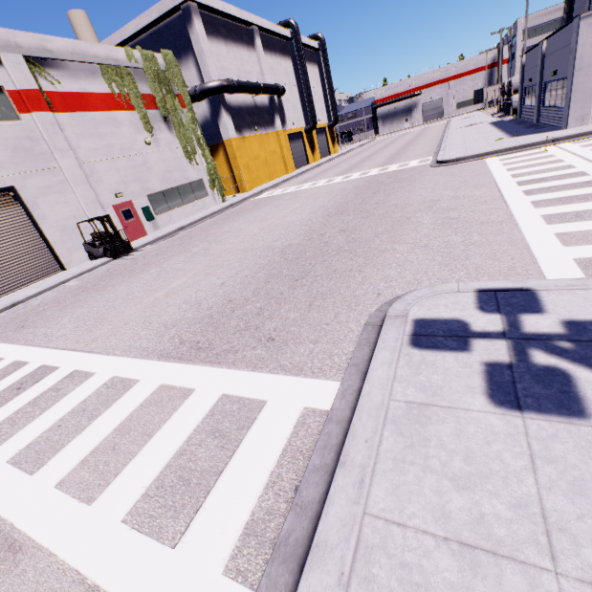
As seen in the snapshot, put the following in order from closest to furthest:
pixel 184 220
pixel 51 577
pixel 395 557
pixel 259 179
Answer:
1. pixel 395 557
2. pixel 51 577
3. pixel 184 220
4. pixel 259 179

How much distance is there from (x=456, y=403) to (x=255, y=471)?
2316 mm

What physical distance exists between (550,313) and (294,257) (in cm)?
679

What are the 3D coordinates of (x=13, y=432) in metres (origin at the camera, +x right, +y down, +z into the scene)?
(-4.78, 2.32, 5.24)

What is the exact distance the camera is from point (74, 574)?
2955mm

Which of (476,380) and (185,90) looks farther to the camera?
(185,90)

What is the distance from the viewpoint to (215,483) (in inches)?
135

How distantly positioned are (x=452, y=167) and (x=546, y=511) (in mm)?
17739

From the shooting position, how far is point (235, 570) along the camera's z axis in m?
2.63

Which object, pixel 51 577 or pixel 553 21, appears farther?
pixel 553 21

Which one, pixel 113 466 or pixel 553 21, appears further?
pixel 553 21

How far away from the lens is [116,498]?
11.7ft

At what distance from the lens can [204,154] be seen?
83.7ft

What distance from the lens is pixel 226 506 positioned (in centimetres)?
316

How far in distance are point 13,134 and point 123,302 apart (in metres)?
12.3

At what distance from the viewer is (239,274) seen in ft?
31.7

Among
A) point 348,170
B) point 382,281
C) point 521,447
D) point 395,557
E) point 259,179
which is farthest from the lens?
point 259,179

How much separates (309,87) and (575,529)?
48757 millimetres

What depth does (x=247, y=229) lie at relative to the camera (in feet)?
51.5

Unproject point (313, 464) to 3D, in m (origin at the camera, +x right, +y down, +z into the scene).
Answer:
(0.19, 1.79, 3.24)

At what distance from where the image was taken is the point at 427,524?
234 cm

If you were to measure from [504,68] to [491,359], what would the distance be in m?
96.6

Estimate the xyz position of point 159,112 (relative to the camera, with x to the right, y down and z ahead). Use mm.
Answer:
(-9795, -13185, 22146)
